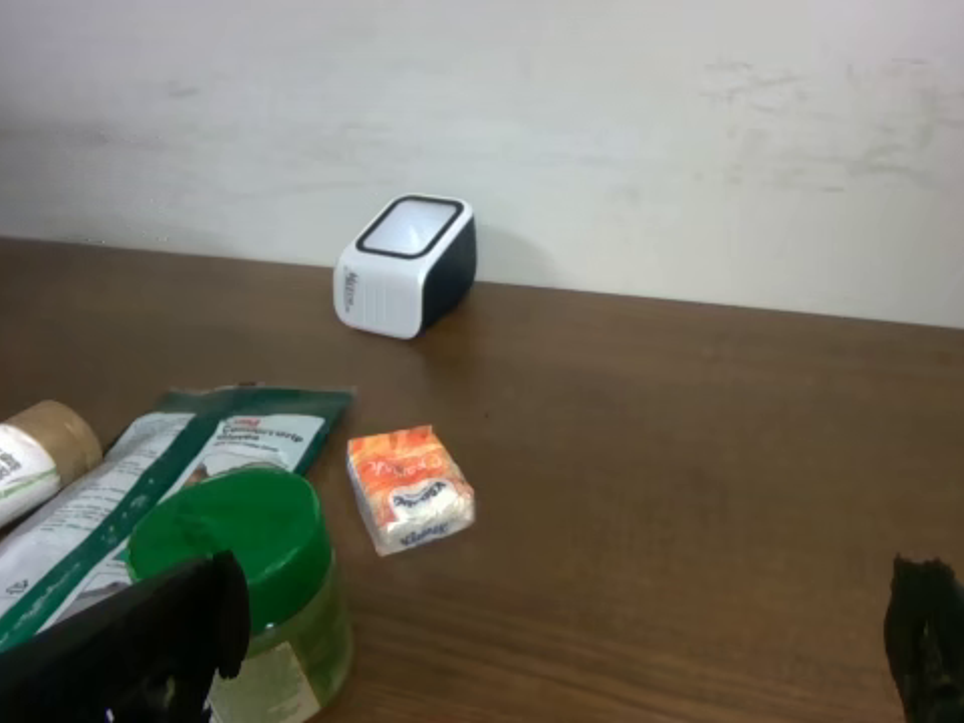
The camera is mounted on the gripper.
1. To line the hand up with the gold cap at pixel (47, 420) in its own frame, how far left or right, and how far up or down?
Shift 28.0 cm to the left and 10.9 cm down.
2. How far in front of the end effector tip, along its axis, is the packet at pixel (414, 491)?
20.6 cm along the approach axis.
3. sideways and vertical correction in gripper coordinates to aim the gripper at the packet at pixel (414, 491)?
The in-plane displacement from the gripper axis to the packet at pixel (414, 491) amounts to 7.1 cm to the left and 13.1 cm down.
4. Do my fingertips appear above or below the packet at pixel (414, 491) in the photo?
In the photo, the fingertips are below the packet at pixel (414, 491).
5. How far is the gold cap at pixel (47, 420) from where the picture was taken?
About 35.8 cm.
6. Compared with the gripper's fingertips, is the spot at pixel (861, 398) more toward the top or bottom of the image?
The spot at pixel (861, 398) is closer to the top edge than the gripper's fingertips.
